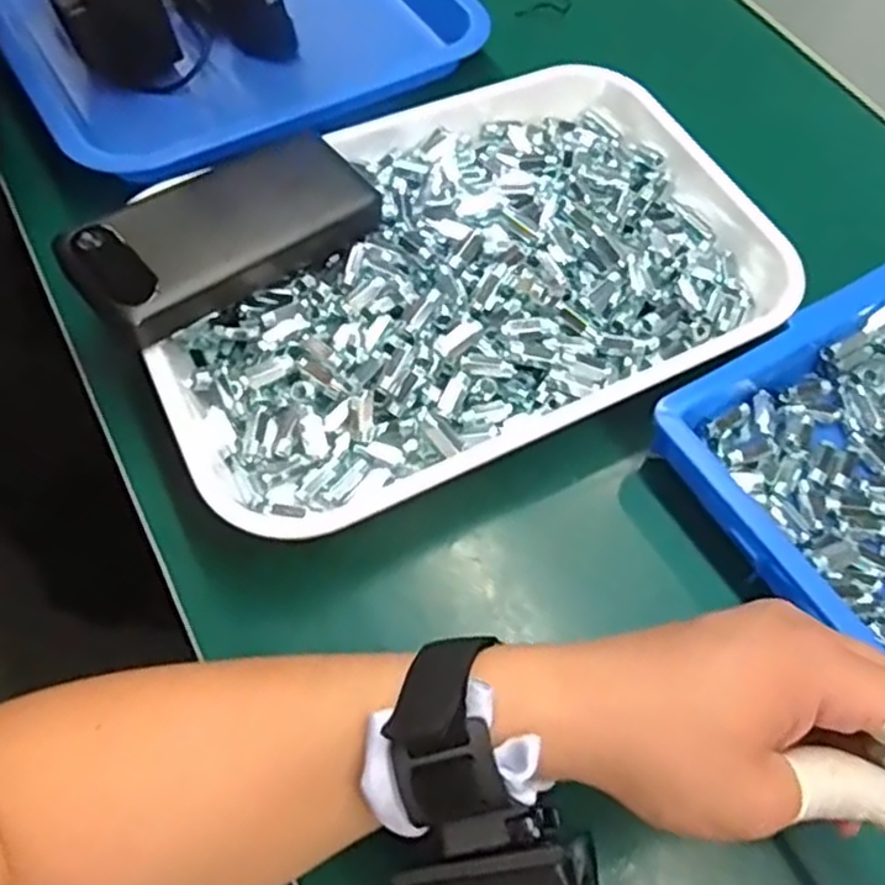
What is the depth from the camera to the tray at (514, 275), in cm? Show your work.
Opposite edges: (164, 412), (715, 160)
Real size across the view ≈ 34.8 cm
Size in pixels = √((715 − 164)² + (412 − 160)²) = 606 px
Focal length ≈ 810 px
Distance from the camera = focal length × real size ÷ size in pixels = 810 × 34.8 ÷ 606 = 46.5 cm
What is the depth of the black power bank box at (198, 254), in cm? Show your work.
Opposite edges: (86, 299), (356, 170)
Real size across the view ≈ 15.8 cm
Size in pixels = √((356 − 86)² + (299 − 170)²) = 299 px
Distance from the camera = focal length × real size ÷ size in pixels = 810 × 15.8 ÷ 299 = 42.8 cm
